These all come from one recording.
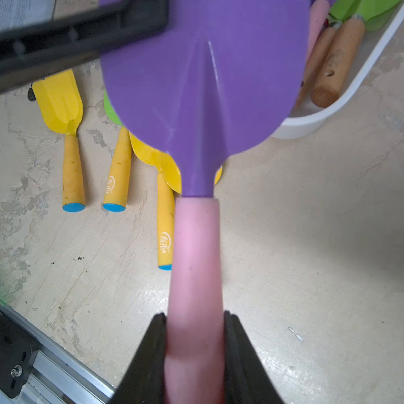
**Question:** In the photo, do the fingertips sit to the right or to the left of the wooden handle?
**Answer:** left

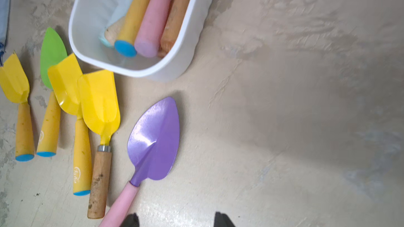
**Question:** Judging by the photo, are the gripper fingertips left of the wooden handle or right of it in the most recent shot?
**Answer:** right

